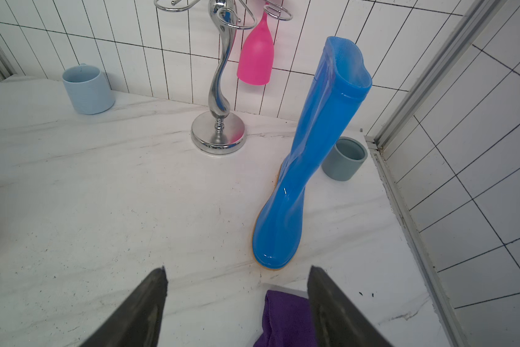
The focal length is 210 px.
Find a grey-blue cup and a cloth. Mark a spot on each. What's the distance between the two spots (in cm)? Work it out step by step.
Grey-blue cup: at (344, 158), depth ≈ 45.3 cm
Cloth: at (286, 317), depth ≈ 28.5 cm
Gap in the image plane ≈ 26.4 cm
Depth gap = 45.3 - 28.5 = 16.8 cm
Total distance = √(gap in the image plane² + depth gap²) = √(26.4² + 16.8²) = 31.3 cm
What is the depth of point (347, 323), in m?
0.063
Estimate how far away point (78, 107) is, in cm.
55.4
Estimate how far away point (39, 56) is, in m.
0.617
